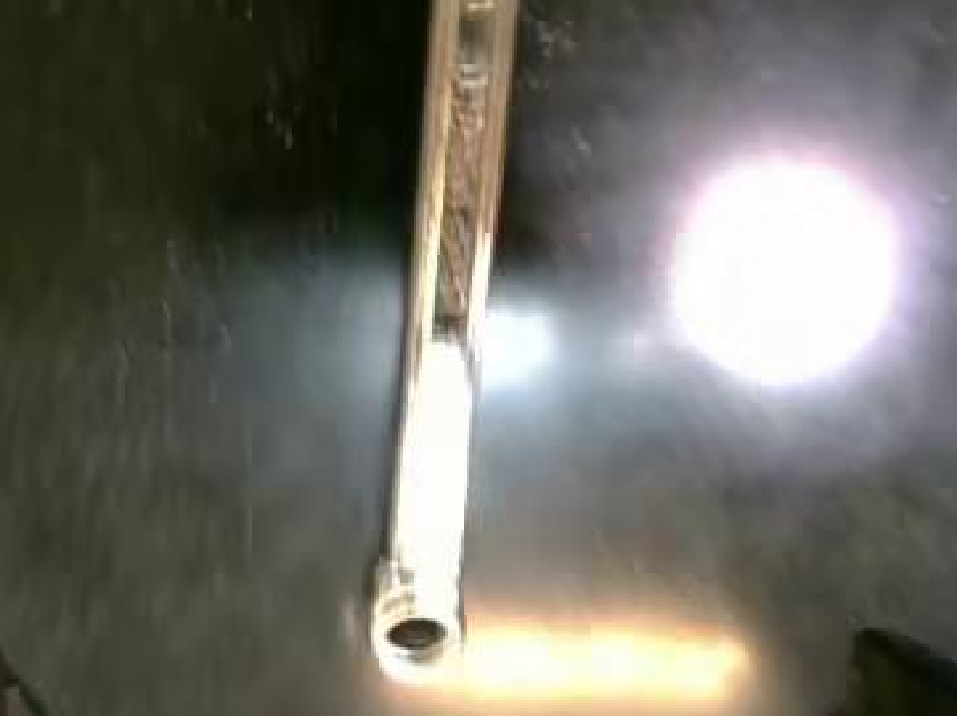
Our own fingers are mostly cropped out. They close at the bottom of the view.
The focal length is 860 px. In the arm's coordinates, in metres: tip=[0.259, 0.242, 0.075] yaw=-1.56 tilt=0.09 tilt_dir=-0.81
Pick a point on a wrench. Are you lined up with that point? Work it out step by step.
Wrench: pixel (449, 293)
Going straight down, the gripper lands at: (404, 417)
Offset right in the picture ≈ 0.008 m
Offset up in the picture ≈ 0.024 m
Picture right, in the arm's axes = (cos(yaw), sin(yaw)) = (cos(-1.56), sin(-1.56)) = (0.011, -1.000)
Picture up, in the arm's axes = (-sin(yaw), cos(yaw)) = (1.000, 0.011)
Move = offset right · picture right + offset up · picture up = 0.008 · (0.011, -1.000) + 0.024 · (1.000, 0.011) = (0.024, -0.008) m
Goal = tip + move = (0.259, 0.242) + (0.024, -0.008) = (0.283, 0.234) m
Distance to move = √(0.024² + (-0.008)²) = 0.025 m
Lined up (within 0.02 m)? 0.025 ≥ 0.02, so no
